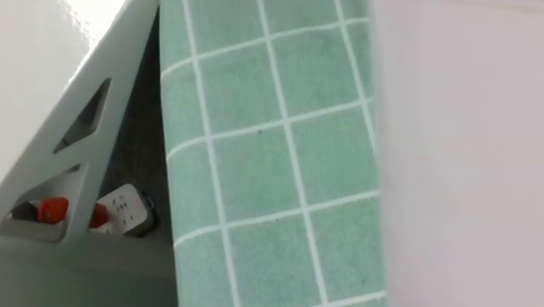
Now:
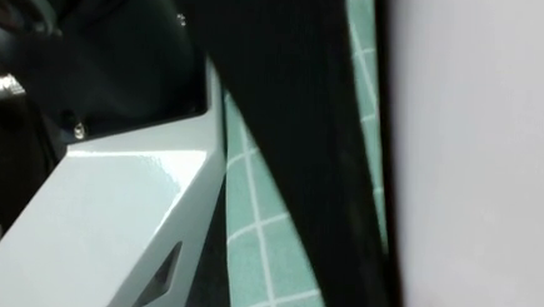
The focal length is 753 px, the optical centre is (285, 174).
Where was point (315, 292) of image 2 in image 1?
[254, 128]
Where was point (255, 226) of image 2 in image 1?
[192, 60]
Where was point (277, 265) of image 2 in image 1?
[214, 100]
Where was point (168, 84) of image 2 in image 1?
out of view
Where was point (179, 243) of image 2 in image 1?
[108, 80]
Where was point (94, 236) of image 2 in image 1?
[15, 67]
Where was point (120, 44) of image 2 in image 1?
out of view
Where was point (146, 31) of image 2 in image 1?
out of view
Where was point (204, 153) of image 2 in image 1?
out of view
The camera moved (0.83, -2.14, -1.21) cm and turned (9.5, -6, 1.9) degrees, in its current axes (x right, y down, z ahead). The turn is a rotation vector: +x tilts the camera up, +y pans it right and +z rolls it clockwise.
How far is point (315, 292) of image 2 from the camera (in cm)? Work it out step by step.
In image 1: (254, 128)
Lens distortion: small
Without the rotation = (254, 128) rotated by (-9.5, 6, -1.9) degrees = (334, 253)
Disparity in y = 253 - 292 = -39 px
Pixels from centre = 253 - 174 = 79 px
Depth = (focal length * move down - pixels from centre * move ahead) / disparity = (753 * (-2.14) - 79 * (-1.21)) / (-39) = (-1611.42 - (-95.59)) / (-39) = -1515.83 / (-39) = 38.9 cm
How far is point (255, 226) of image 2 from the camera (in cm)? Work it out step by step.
In image 1: (192, 60)
Lens distortion: small
Without the rotation = (192, 60) rotated by (-9.5, 6, -1.9) degrees = (270, 188)
Disparity in y = 188 - 226 = -38 px
Pixels from centre = 188 - 174 = 14 px
Depth = (focal length * move down - pixels from centre * move ahead) / disparity = (753 * (-2.14) - 14 * (-1.21)) / (-38) = (-1611.42 - (-16.94)) / (-38) = -1594.48 / (-38) = 42.0 cm
